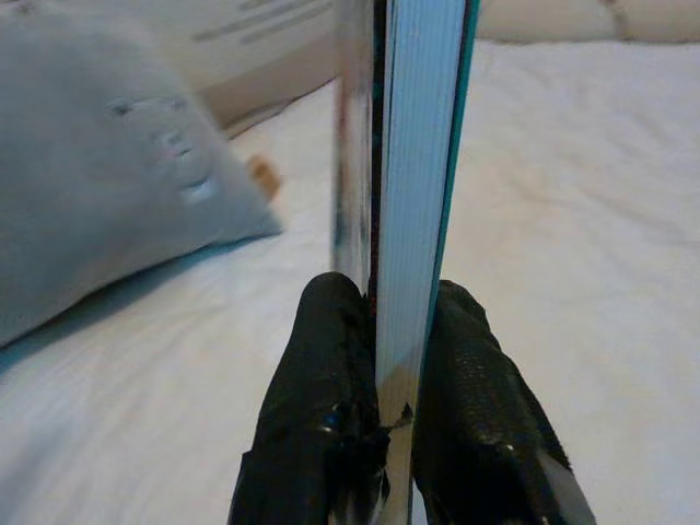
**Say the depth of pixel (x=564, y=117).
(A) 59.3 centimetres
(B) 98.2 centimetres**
A

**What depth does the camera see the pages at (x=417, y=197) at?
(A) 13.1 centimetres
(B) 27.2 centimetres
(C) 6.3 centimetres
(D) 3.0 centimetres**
C

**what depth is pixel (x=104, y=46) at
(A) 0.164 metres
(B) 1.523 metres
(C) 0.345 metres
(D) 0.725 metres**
C

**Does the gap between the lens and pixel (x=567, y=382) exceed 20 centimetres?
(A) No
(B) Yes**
B

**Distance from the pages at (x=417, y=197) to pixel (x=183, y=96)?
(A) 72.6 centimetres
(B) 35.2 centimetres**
B

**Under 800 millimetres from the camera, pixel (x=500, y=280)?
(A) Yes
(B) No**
A

